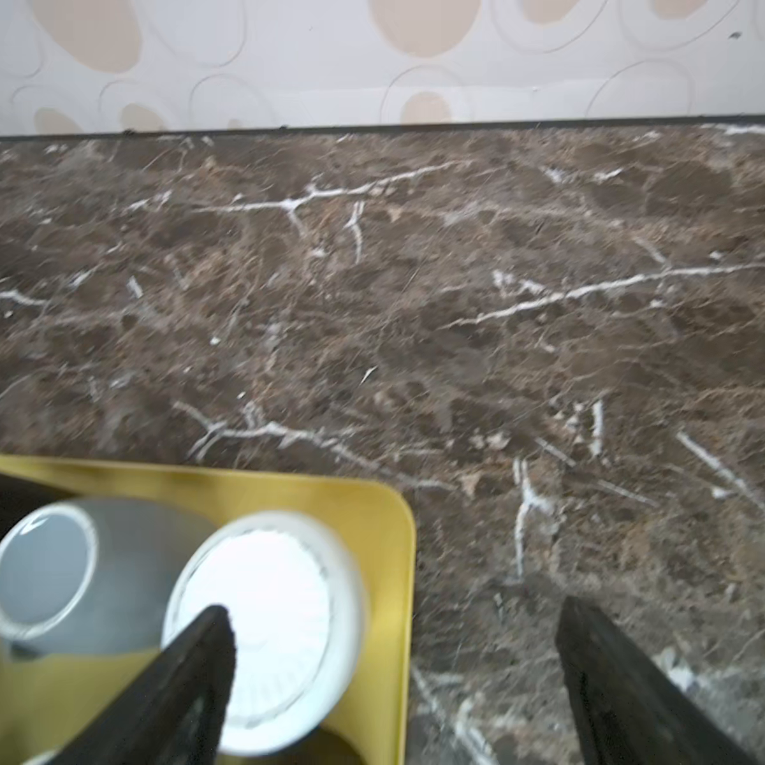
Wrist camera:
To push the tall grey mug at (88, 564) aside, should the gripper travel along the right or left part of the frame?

Left

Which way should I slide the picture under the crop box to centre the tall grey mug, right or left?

Right

